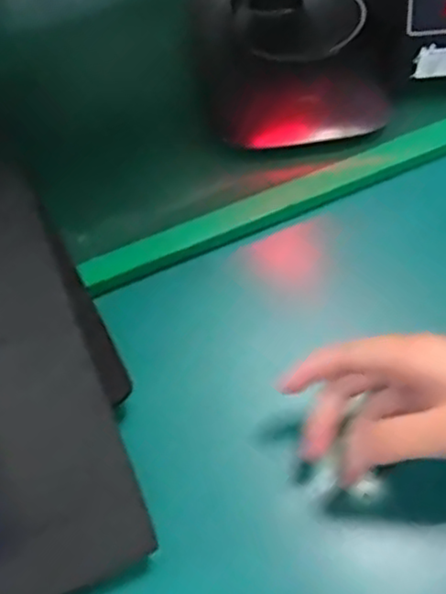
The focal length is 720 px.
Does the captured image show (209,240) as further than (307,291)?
No

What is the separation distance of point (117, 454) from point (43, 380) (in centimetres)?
4.9

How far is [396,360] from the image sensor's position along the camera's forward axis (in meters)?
0.323

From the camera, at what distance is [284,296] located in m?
0.703

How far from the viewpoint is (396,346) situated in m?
0.322

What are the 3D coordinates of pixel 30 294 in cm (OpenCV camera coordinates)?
(-9.2, -0.2, 35.1)

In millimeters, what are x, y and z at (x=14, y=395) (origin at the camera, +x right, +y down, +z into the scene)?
(-96, 44, 342)

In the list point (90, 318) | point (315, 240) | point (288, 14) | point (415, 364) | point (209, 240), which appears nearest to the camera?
point (415, 364)

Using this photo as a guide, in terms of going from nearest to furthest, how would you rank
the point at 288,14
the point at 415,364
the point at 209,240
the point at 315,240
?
1. the point at 415,364
2. the point at 209,240
3. the point at 288,14
4. the point at 315,240

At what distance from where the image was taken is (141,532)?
345mm

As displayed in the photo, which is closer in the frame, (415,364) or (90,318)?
(415,364)

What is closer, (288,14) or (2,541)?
(2,541)

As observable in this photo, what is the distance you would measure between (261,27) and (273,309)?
12.02 inches

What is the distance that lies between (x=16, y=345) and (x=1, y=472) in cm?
5.6

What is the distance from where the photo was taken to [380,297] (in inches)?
26.03

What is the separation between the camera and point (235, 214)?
17.39 inches

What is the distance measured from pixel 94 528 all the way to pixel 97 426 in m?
0.044

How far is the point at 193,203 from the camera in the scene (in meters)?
0.452

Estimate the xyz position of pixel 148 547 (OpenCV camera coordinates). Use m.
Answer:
(-0.033, 0.113, 0.345)

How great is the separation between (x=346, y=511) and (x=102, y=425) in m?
0.138

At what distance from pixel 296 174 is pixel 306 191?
0.015 meters

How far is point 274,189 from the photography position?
17.56 inches

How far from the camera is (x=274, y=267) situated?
0.688 meters
